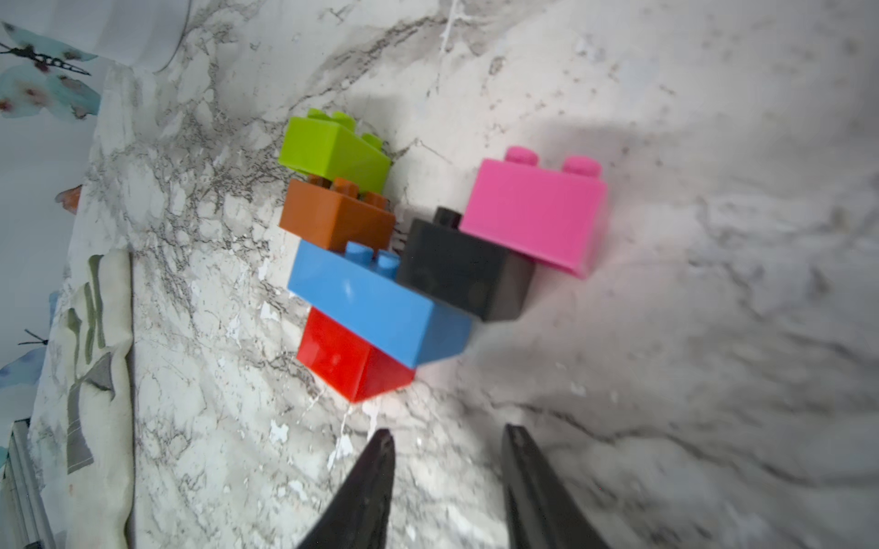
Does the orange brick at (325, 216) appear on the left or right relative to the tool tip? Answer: I'm going with left.
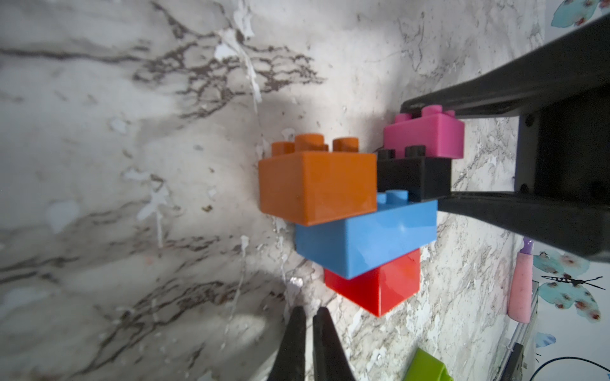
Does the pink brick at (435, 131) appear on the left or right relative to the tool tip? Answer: I'm going with right.
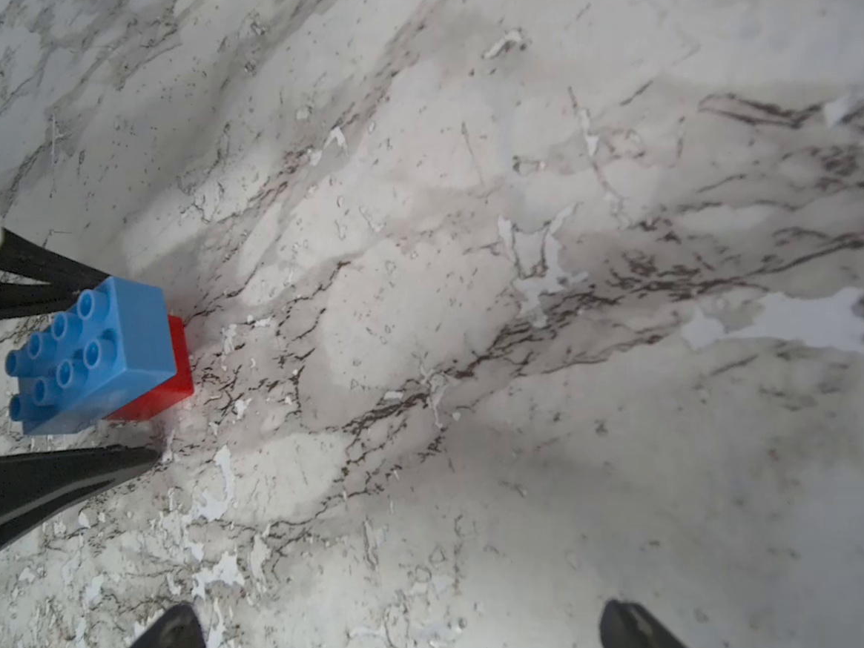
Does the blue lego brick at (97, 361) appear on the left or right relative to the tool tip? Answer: I'm going with left.
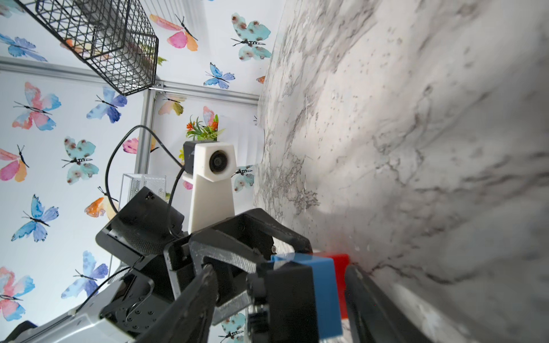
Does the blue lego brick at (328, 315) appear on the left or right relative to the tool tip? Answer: I'm going with right.
